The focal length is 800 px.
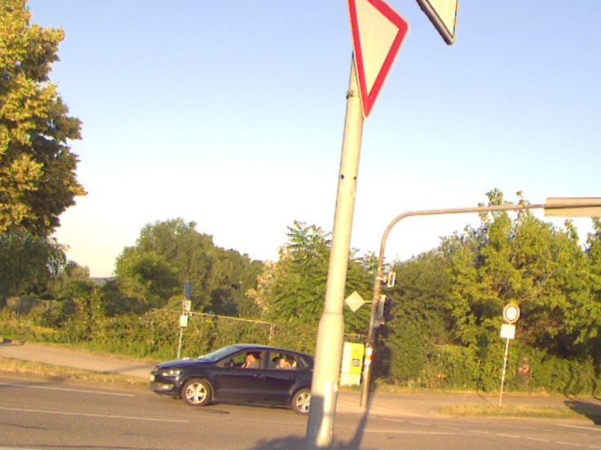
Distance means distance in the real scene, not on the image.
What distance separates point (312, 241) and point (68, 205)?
11.2 meters

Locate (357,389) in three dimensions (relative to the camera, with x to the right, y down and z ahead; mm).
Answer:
(1938, 5362, 26715)

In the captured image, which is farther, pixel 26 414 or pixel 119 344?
pixel 119 344

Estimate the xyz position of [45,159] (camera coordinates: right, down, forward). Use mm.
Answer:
(-6865, -1630, 22748)

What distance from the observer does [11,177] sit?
20.1 meters

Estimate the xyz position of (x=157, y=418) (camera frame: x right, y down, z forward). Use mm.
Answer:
(-2460, 3233, 13762)

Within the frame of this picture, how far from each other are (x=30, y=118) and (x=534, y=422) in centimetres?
1666

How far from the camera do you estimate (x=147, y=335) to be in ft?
104

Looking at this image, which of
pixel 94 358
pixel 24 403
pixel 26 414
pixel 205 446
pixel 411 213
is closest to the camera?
pixel 205 446

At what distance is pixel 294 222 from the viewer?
33287mm

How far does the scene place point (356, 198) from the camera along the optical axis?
4.94 m

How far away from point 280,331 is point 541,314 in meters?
12.7

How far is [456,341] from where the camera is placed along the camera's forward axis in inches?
1630

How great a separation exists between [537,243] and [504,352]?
4814 millimetres

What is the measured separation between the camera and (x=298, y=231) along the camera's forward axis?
3324cm

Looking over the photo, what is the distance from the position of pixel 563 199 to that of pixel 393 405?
7926mm

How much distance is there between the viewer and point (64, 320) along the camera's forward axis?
37.7m

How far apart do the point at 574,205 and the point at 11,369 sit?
1412 cm

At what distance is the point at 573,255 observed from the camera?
109 ft

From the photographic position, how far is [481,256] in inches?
1430

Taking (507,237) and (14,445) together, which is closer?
(14,445)

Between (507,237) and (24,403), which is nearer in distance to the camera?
(24,403)

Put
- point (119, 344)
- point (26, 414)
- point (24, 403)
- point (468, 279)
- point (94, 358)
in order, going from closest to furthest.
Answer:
point (26, 414), point (24, 403), point (94, 358), point (119, 344), point (468, 279)
